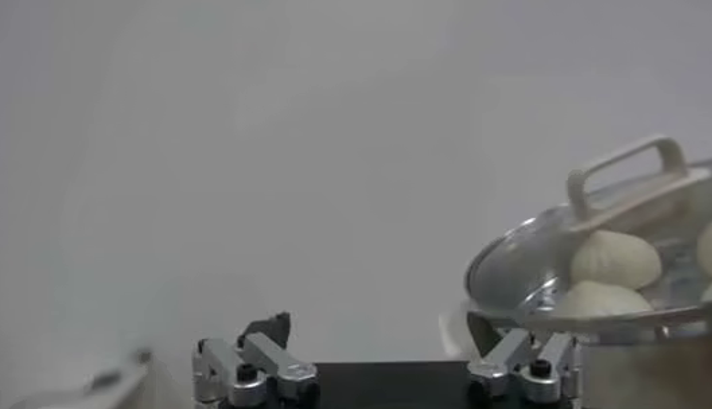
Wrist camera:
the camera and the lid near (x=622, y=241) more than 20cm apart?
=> Yes.
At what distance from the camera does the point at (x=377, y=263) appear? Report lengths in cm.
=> 68.0
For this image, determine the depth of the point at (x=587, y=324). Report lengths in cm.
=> 25.4
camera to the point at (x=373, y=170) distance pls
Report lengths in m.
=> 0.667
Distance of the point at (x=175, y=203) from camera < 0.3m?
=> No.
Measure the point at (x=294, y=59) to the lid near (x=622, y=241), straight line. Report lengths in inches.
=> 19.0
